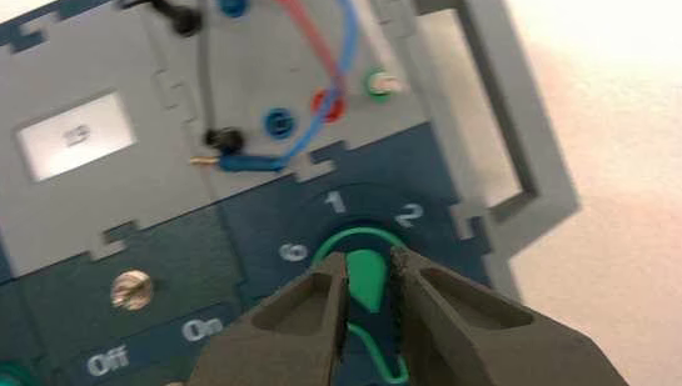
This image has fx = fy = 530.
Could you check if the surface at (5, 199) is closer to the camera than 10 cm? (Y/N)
N
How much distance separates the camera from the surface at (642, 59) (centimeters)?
30.0 cm
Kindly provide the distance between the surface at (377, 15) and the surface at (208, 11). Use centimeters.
7.2 cm
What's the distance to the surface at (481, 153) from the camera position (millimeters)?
306 mm
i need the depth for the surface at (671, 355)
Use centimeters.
31.0 cm
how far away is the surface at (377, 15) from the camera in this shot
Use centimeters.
22.2 cm
